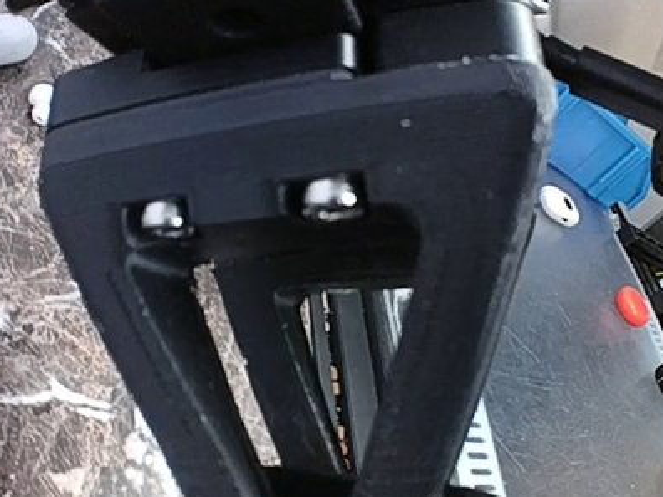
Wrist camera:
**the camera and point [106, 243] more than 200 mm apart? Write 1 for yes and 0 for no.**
0

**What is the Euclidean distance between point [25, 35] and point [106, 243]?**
340 mm

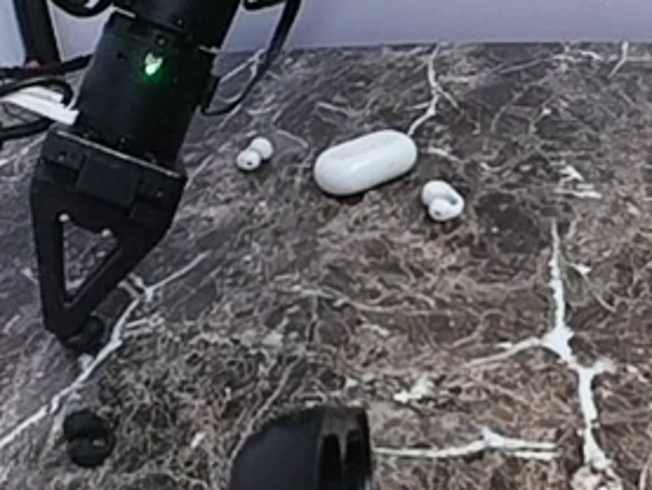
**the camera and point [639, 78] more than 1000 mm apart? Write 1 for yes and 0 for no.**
0

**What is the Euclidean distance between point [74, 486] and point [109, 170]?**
132 mm

